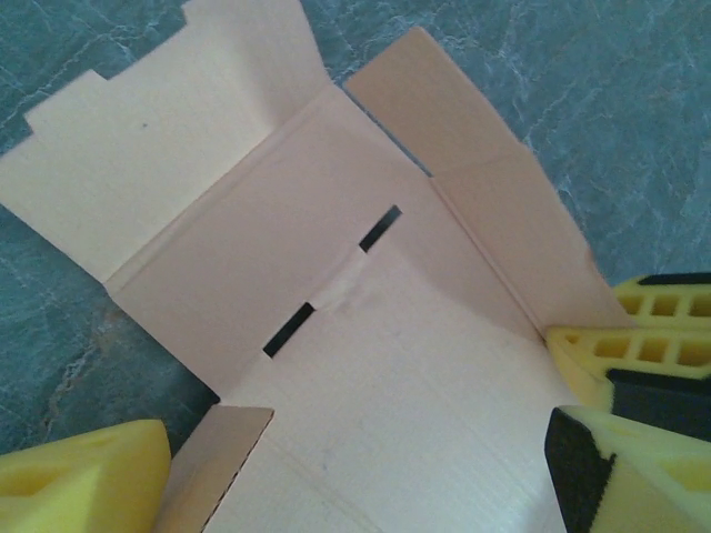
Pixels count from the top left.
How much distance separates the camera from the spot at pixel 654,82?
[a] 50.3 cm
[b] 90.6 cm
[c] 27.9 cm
c
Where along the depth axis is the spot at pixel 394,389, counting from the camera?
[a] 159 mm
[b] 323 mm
a
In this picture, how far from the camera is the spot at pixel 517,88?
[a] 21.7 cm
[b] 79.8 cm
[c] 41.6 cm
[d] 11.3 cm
a
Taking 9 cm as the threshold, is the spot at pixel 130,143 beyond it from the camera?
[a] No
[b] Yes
b
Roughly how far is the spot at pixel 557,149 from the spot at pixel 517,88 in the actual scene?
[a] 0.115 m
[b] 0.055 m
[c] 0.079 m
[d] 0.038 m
d
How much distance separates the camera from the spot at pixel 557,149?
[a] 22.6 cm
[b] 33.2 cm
a
